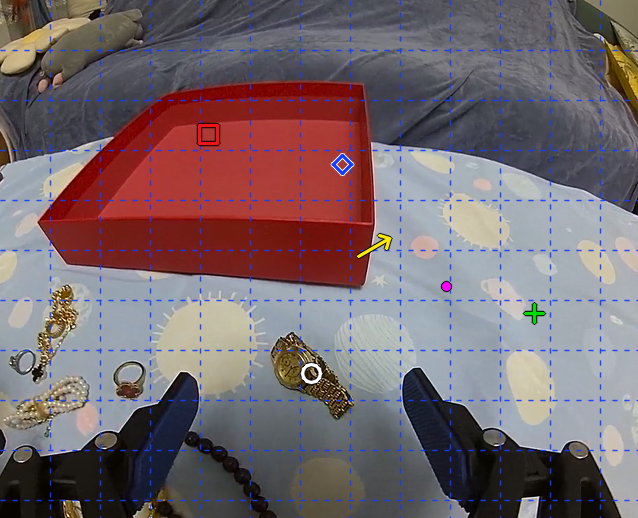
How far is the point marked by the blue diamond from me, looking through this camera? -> 284 mm.
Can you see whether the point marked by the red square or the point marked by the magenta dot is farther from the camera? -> The point marked by the red square.
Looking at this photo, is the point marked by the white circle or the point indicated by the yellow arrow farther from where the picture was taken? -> The point indicated by the yellow arrow.
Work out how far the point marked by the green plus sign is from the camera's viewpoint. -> 185 mm.
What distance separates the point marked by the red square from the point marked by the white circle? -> 295 mm.
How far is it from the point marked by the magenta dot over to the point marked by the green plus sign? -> 70 mm.
